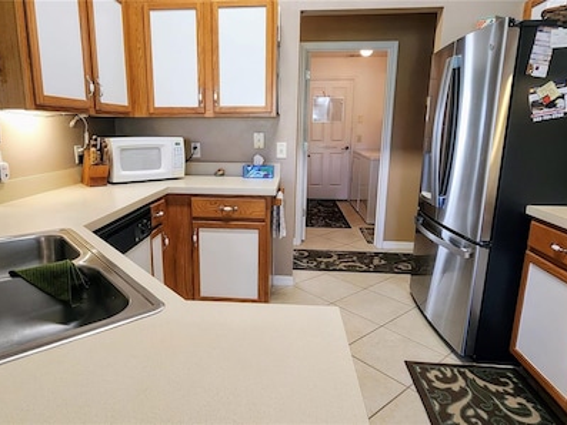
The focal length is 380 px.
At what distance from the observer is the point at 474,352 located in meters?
2.11

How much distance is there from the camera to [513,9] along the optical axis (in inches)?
108

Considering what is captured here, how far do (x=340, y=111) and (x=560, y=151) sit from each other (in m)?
4.30

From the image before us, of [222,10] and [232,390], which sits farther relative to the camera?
[222,10]

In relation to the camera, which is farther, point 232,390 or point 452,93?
point 452,93

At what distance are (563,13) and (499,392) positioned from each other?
1.81m

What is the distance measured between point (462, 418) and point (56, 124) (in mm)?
2555

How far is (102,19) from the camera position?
2.05 m

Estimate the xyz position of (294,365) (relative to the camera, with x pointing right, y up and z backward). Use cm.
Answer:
(2, -25, -63)

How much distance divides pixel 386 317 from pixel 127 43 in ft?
7.97

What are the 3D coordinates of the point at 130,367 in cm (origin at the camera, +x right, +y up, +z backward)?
(-25, -25, -60)

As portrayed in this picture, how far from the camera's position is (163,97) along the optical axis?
2.44 m

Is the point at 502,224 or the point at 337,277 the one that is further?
the point at 337,277

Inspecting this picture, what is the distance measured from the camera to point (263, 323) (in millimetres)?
769

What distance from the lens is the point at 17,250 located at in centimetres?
124

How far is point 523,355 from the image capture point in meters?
1.93

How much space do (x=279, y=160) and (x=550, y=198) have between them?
1620mm

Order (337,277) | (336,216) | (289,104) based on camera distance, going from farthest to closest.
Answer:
(336,216)
(337,277)
(289,104)

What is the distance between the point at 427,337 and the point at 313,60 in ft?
14.9

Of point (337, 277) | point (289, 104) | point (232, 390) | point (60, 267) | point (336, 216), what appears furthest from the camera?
point (336, 216)

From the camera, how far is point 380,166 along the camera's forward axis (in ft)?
12.6

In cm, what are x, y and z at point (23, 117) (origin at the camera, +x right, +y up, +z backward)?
(-133, 49, -188)

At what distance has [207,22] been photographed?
233 cm
